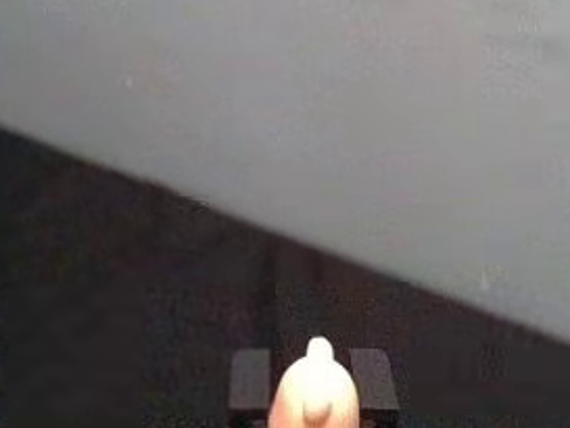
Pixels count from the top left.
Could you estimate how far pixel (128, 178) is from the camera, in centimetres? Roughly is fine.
The depth is 63 cm.
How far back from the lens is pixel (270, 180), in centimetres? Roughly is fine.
Close to 56 cm.
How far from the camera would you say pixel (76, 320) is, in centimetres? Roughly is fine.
I'd say 48 cm.
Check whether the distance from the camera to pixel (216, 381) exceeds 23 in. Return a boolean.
false
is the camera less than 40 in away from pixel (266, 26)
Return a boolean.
true
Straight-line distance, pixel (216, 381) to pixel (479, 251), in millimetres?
That's roughly 165 mm.
